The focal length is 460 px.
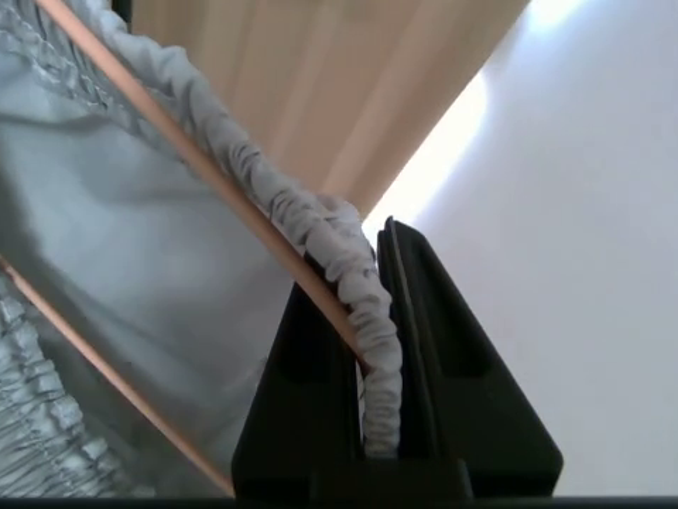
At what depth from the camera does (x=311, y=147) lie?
1134 mm

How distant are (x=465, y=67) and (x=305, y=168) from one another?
45.2 centimetres

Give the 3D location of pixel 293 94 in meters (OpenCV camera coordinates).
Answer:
(-0.097, -0.340, 0.970)

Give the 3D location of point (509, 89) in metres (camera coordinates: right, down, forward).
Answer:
(0.338, -0.327, 0.910)

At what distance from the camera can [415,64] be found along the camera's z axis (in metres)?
0.969

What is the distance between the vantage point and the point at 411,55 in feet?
3.104

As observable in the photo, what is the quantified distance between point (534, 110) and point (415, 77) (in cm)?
26.5

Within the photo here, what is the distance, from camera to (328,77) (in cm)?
95.4

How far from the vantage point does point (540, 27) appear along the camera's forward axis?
2.757 ft

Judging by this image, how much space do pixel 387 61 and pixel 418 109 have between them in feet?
0.566

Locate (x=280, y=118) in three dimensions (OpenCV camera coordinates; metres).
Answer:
(-0.130, -0.304, 1.020)

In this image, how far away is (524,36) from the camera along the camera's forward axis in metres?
0.867

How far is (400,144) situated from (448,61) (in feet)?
0.864

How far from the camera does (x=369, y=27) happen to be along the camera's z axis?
0.880 metres

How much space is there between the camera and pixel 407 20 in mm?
878

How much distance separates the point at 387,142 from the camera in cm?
117.3
